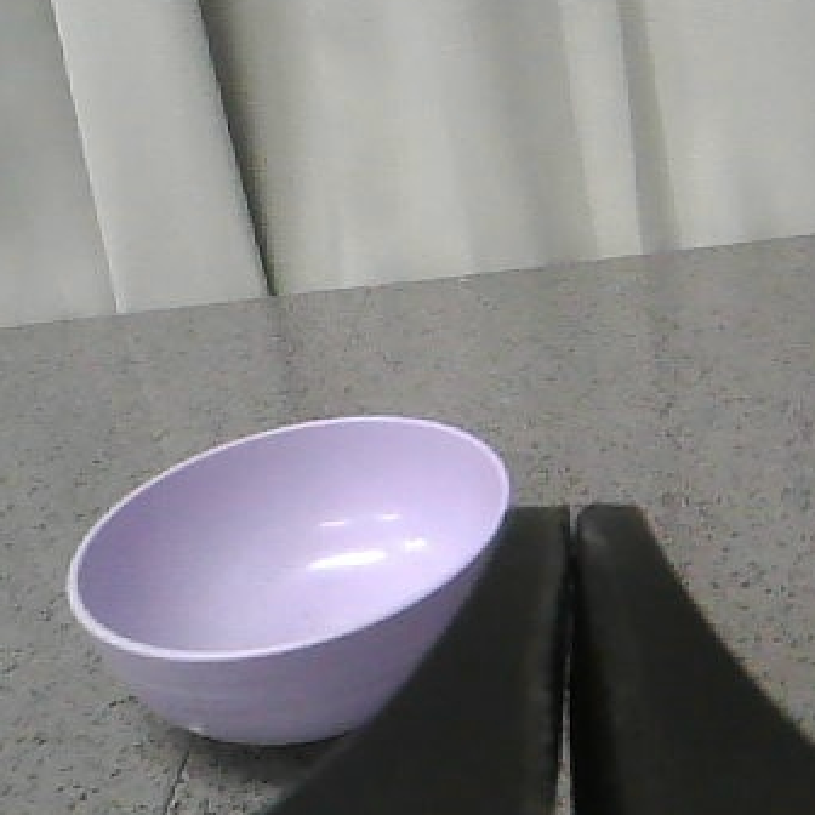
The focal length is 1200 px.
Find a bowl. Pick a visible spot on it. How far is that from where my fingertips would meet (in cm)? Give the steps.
Where the fingertips would meet: at (575, 592), depth: about 12.0 cm
Bowl: at (268, 588), depth: about 41.1 cm
Ahead = object depth - fingertip depth = 41.1 - 12.0 = 29.1 cm
Right of the fingertips: about -10.5 cm
Down from the fingertips: about 7.1 cm
Distance = sqrt(ahead^2 + right^2 + down^2) = sqrt(29.1^2 + (-10.5)^2 + 7.1^2) = 31.7 cm
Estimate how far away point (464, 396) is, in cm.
58.4
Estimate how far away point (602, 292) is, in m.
0.700
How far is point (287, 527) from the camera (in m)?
0.424
